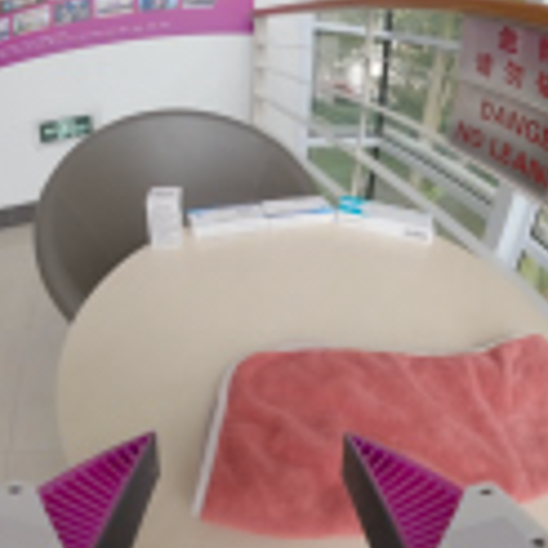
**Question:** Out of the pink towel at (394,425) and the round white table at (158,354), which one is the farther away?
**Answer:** round white table

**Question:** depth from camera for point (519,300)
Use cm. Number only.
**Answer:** 47.0

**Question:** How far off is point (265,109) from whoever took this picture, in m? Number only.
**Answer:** 2.212

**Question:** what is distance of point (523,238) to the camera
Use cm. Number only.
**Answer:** 155.0

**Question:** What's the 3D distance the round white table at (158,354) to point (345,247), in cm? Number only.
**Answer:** 30.5

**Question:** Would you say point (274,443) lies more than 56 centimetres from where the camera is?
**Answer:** no

